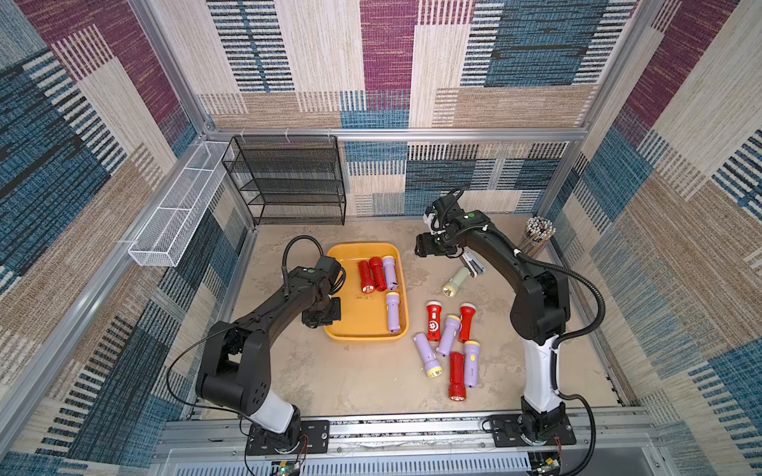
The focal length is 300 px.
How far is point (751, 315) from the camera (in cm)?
54.4
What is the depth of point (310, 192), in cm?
115.9
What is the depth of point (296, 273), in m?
0.650
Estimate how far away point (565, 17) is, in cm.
73.9
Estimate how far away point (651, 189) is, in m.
0.738
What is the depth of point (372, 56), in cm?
79.4
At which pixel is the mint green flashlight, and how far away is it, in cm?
(449, 290), 98.0 cm
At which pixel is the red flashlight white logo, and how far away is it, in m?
(433, 309), 0.936 m
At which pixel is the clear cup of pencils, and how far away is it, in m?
(539, 230), 0.928 m
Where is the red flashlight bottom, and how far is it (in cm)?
(457, 388), 79.1 cm
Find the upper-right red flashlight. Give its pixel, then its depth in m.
(466, 311), 0.926 m
